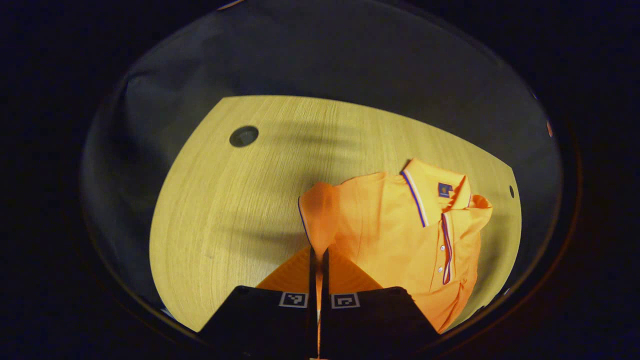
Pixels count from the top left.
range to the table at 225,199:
0.212 meters
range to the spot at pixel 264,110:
0.302 meters
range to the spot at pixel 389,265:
0.177 meters
